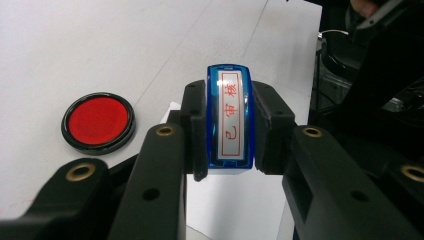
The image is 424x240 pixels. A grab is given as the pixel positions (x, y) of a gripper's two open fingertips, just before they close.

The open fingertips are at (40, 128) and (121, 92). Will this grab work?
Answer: No

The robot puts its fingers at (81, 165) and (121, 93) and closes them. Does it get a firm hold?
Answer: Yes

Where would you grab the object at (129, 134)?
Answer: [[55, 146], [141, 107]]

